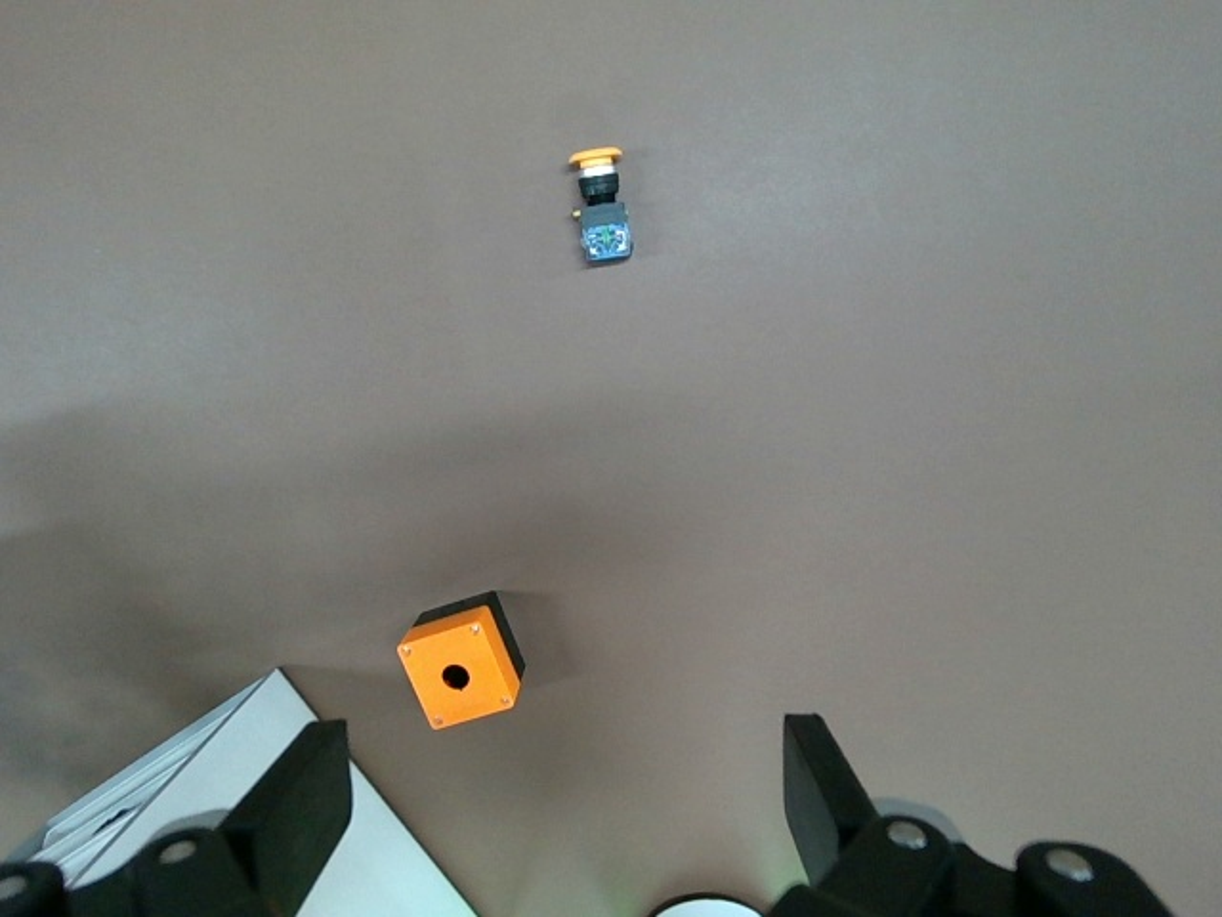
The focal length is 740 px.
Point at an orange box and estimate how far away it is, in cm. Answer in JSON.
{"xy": [461, 654], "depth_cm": 57.0}
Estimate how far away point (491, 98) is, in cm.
53.7
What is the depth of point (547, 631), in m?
0.63
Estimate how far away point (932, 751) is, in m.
0.64
